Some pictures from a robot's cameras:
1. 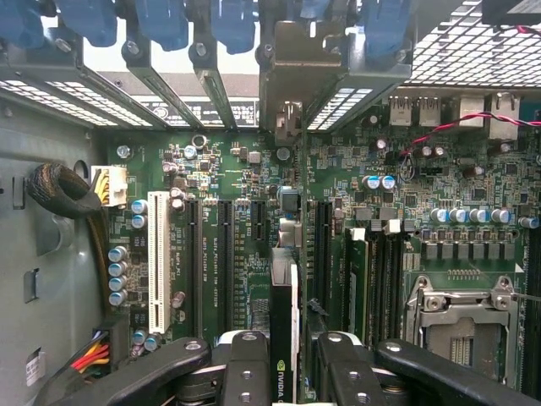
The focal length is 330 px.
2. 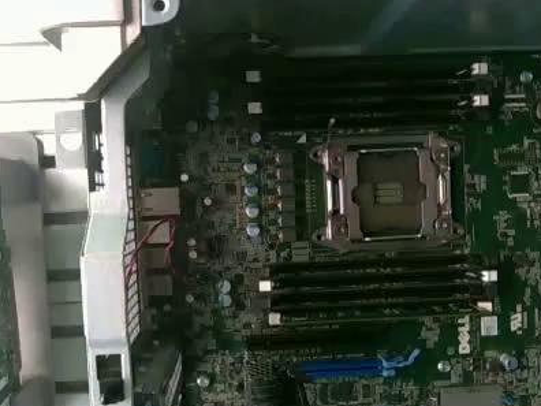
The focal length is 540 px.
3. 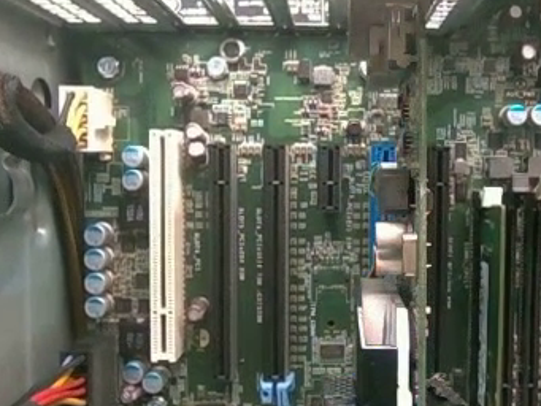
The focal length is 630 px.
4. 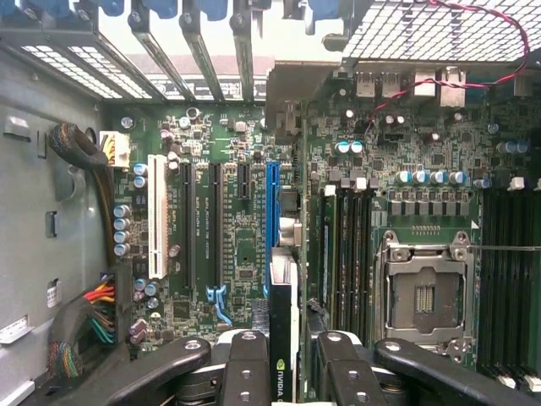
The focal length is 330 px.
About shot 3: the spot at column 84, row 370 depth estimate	23.2 centimetres
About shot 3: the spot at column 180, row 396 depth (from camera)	25.2 centimetres
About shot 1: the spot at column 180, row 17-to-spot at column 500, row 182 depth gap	12.7 centimetres
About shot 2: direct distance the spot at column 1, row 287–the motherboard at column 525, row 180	34.9 centimetres
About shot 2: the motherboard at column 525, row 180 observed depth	37.2 centimetres
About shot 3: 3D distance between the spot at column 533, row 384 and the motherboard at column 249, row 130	14.9 centimetres
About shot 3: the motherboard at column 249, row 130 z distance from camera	24.5 centimetres
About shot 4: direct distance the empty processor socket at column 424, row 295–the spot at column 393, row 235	5.2 centimetres
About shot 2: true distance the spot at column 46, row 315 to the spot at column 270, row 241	16.3 centimetres
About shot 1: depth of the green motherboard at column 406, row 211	21.5 centimetres
